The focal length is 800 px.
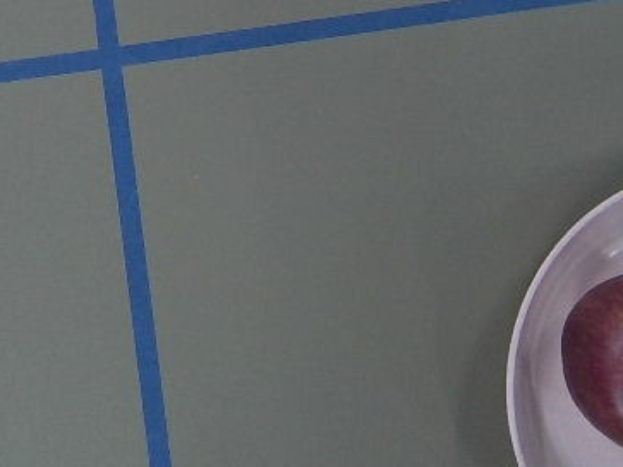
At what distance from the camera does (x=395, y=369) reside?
384 millimetres

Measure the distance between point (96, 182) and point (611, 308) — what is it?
23.5cm

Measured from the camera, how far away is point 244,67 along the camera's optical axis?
0.382 m

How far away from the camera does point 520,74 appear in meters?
0.387

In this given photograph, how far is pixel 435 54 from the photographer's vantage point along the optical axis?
0.385 m

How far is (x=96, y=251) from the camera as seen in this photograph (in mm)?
379

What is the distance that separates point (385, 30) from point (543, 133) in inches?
3.59

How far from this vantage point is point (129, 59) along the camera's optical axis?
380 millimetres

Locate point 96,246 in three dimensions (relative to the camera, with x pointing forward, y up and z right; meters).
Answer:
(0.379, -0.006, -0.102)

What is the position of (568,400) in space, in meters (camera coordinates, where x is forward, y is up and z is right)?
(0.383, -0.077, 0.120)

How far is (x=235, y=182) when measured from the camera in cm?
38.1

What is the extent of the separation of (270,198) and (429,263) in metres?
0.082

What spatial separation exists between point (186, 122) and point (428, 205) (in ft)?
0.404

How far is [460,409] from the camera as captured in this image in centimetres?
38.6

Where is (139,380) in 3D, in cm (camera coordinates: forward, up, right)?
(38.0, -6.9, -8.1)

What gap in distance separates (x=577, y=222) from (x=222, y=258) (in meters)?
0.171

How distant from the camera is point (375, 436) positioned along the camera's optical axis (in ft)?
1.260

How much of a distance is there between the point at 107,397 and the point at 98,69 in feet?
0.513
